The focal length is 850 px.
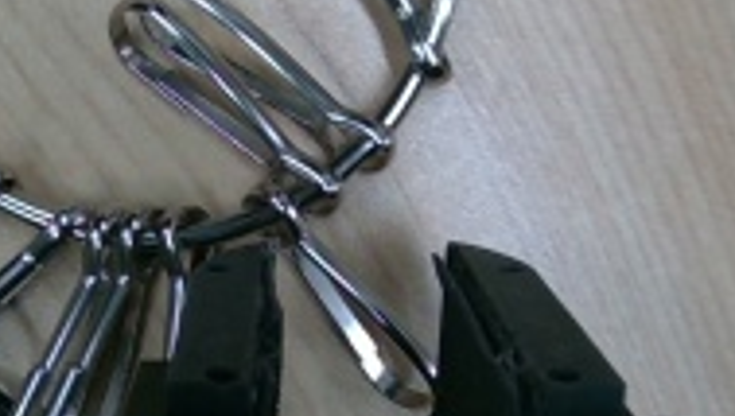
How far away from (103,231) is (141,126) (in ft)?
0.05

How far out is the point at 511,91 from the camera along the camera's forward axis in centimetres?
12.4

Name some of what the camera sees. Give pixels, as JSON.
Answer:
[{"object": "wire clip", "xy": [355, 320]}]

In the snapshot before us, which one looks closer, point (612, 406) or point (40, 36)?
point (612, 406)

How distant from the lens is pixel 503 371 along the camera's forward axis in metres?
0.08

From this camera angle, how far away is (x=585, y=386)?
0.238 ft

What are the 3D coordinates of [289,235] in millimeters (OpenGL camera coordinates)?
(-11, -4, -121)

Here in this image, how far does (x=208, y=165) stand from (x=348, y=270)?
2.5 cm

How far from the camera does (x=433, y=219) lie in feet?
0.41

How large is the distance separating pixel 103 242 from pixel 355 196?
0.04 metres

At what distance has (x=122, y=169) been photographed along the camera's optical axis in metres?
0.12

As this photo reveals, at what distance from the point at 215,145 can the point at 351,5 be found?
1.06 inches

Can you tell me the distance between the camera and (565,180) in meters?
0.13

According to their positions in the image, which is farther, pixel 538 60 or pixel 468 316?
pixel 538 60

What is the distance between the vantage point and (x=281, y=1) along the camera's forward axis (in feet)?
0.39

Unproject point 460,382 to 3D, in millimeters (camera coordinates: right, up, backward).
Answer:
(10, -19, -90)

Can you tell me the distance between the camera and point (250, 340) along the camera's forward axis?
78 mm
